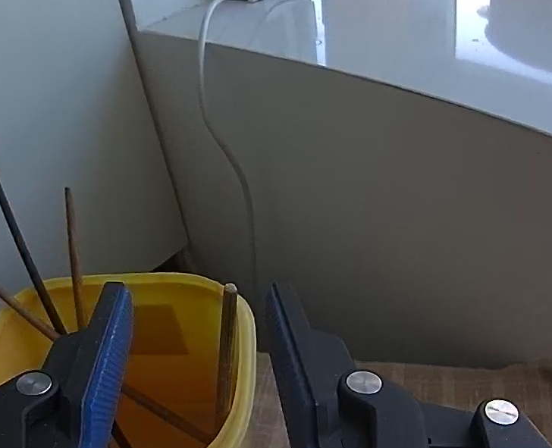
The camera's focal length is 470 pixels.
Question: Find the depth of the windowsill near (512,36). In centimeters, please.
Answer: It's roughly 34.1 centimeters from the lens.

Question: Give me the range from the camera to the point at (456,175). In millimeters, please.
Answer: The depth is 290 millimeters.

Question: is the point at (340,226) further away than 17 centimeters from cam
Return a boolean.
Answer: True

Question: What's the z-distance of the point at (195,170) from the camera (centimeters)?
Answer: The camera is 52.3 centimeters from the point at (195,170).

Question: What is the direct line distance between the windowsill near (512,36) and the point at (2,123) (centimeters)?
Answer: 47.4 centimeters or so.

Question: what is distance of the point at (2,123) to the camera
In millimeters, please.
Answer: I'd estimate 383 millimeters.

